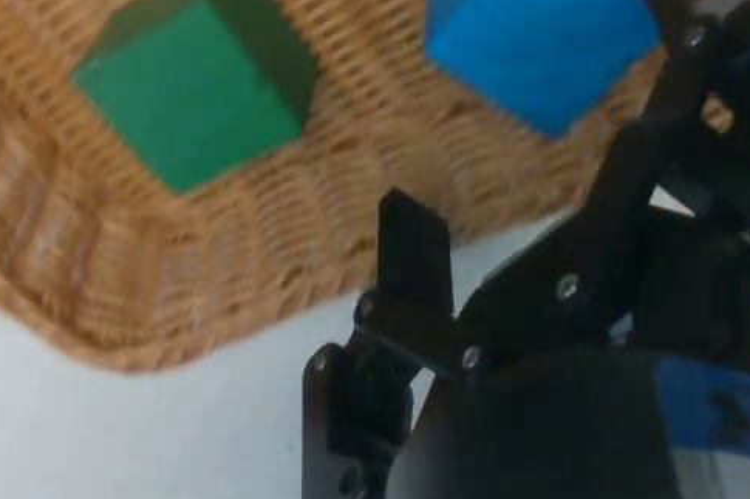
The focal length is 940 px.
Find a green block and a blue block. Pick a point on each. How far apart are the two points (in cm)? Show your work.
Green block: at (200, 71), depth ≈ 27.0 cm
Blue block: at (540, 17), depth ≈ 26.1 cm
Gap across the image ≈ 9.7 cm
Depth gap = 27.0 − 26.1 = 0.9 cm
Distance = √(gap across the image² + depth gap²) = √(9.7² + 0.9²) = 9.7 cm
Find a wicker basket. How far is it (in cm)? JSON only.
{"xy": [138, 277], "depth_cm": 36.0}
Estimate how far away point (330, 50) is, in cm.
32.2
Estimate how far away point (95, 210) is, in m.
0.358
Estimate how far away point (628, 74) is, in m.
0.301
